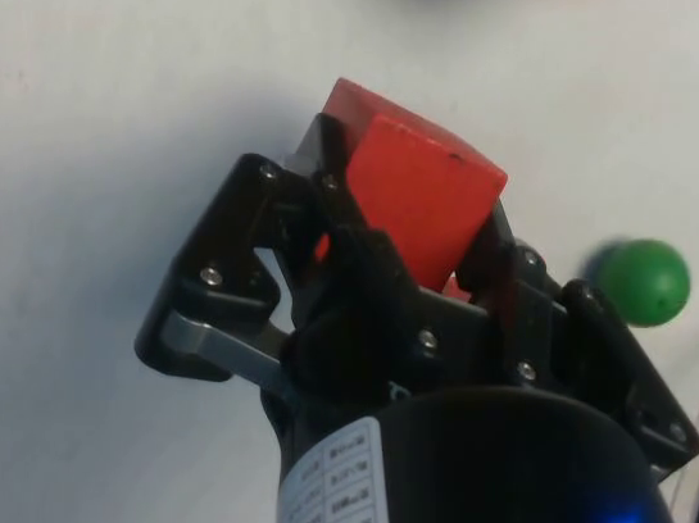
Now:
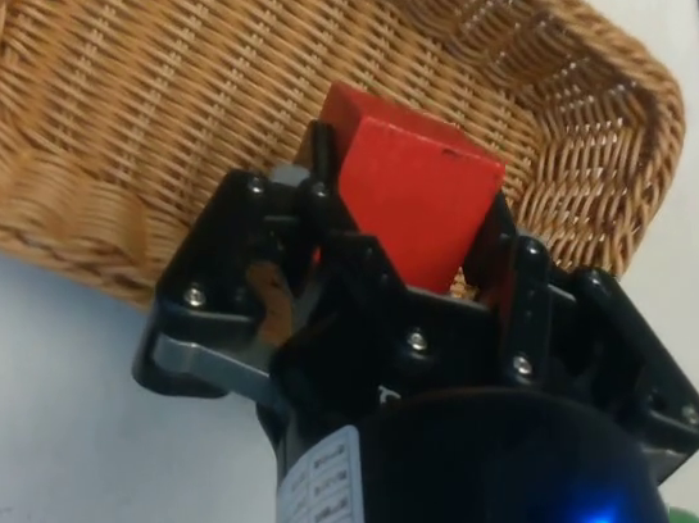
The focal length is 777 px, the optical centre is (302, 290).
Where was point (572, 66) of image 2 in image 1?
out of view
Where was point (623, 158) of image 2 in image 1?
out of view
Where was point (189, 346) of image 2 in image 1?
moved
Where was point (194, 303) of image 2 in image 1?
moved
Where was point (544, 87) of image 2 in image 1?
out of view
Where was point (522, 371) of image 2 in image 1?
moved
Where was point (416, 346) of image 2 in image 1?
moved
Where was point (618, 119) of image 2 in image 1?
out of view
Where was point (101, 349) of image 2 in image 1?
out of view
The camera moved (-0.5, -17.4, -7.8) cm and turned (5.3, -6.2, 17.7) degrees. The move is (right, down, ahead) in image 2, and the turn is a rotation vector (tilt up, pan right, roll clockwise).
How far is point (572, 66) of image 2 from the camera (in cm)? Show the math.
Match in image 1: out of view, so can't triangulate
Estimated depth: about 34.4 cm
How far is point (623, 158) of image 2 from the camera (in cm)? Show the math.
Match in image 1: out of view, so can't triangulate
Estimated depth: about 35.5 cm
